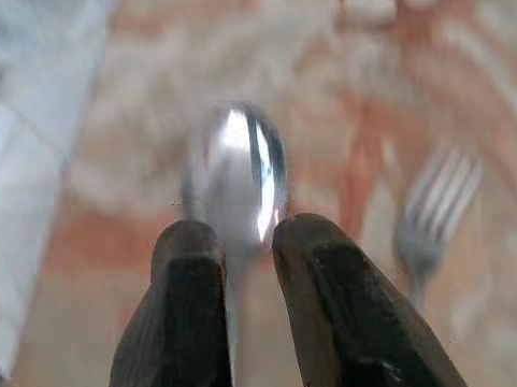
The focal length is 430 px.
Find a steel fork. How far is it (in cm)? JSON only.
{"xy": [441, 195], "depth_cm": 17.8}
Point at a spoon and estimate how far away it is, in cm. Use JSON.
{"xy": [235, 181], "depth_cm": 13.3}
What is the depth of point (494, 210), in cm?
17.9
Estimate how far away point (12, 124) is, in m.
0.908
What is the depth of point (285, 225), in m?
0.095
